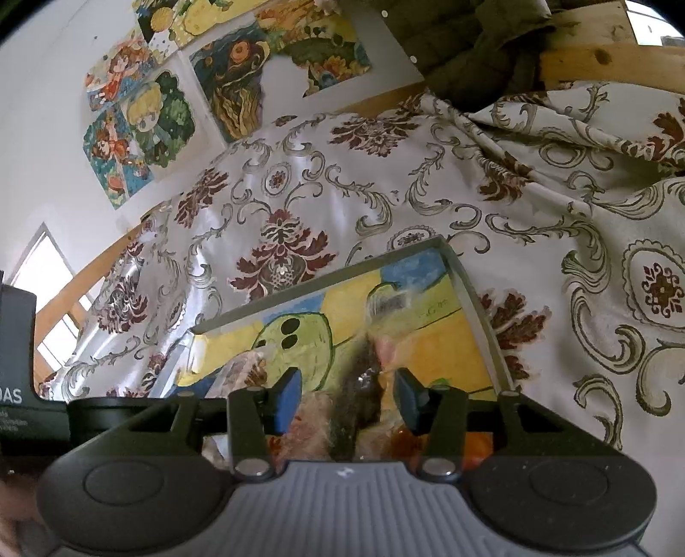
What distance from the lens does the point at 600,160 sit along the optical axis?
0.243 m

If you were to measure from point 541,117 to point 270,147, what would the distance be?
493 mm

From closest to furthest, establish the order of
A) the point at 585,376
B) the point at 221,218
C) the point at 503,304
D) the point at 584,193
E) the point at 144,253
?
the point at 585,376, the point at 503,304, the point at 584,193, the point at 221,218, the point at 144,253

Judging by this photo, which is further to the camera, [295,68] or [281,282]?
[295,68]

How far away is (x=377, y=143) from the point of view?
48.7cm

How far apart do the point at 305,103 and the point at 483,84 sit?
0.577 m

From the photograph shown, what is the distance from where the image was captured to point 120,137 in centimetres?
82.8

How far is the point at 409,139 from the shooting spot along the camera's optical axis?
18.95 inches

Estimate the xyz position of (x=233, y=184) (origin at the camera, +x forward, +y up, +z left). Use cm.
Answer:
(56.0, 21.7, 21.9)

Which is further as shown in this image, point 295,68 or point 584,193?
point 295,68

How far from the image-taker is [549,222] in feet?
0.860

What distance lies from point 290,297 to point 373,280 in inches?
3.94

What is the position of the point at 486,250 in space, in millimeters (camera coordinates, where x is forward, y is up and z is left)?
(296, 47, -141)

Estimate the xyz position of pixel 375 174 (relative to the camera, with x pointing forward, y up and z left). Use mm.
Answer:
(469, 192, -44)

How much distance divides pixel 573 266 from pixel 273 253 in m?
0.397

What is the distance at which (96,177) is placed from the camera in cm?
89.3

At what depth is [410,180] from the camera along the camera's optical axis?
447 mm

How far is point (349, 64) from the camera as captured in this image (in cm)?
78.1

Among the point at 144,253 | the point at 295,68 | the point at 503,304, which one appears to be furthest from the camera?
the point at 295,68

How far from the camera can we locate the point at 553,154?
307 millimetres

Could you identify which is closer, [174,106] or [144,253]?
[144,253]

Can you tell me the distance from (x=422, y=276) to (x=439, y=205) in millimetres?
163

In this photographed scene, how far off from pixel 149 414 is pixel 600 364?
0.734ft
